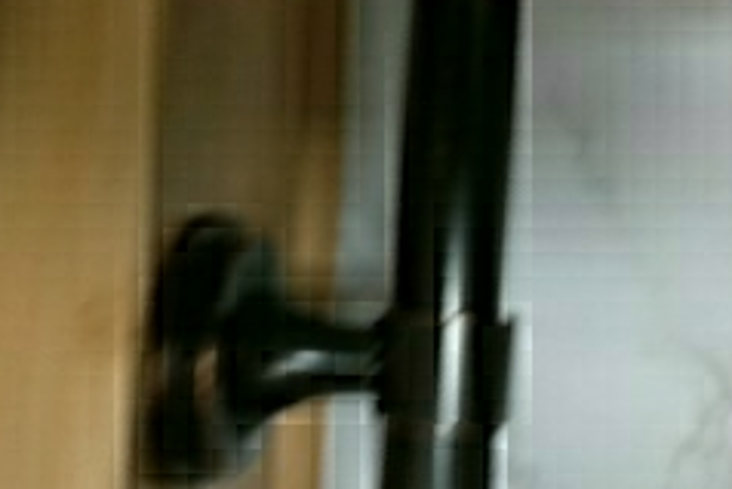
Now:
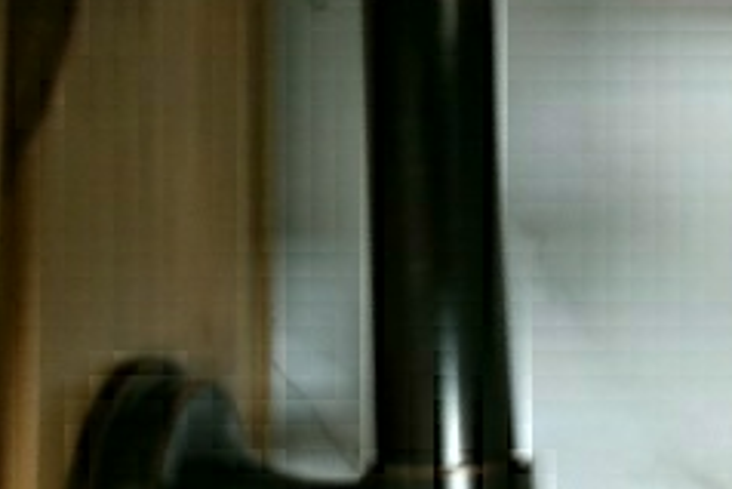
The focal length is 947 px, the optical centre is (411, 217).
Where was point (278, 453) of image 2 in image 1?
[334, 313]
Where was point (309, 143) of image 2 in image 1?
[374, 40]
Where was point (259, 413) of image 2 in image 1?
[321, 276]
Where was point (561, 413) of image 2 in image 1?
[585, 293]
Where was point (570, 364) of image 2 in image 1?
[596, 251]
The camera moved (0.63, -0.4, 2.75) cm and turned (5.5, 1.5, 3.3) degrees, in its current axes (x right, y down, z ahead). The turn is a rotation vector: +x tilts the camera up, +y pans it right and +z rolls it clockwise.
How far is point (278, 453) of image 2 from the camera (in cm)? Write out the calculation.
Same point in image 1: (334, 313)
Lens distortion: small
With the camera's turn undone = (334, 313) rotated by (-5.5, -1.5, -3.3) degrees = (316, 411)
Parallax in y = 411 - 453 = -42 px
Pixels from centre = 411 - 217 = 194 px
Depth = (focal length · move down - pixels from centre · move ahead) / parallax = (947 · (-0.4) - 194 · 2.75) / (-42) = (-378.8 - 533.5) / (-42) = -912.3 / (-42) = 21.7 cm
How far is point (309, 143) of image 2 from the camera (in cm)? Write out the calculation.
Same point in image 1: (374, 40)
Lens distortion: small
With the camera's turn undone = (374, 40) rotated by (-5.5, -1.5, -3.3) degrees = (342, 136)
Parallax in x = 342 - 309 = 33 px
Pixels from centre = 342 - 411 = -69 px
Depth = (focal length · move right - pixels from centre · move ahead) / parallax = (947 · 0.63 - (-69) · 2.75) / 33 = (596.61 - (-189.75)) / 33 = 786.36 / 33 = 23.8 cm
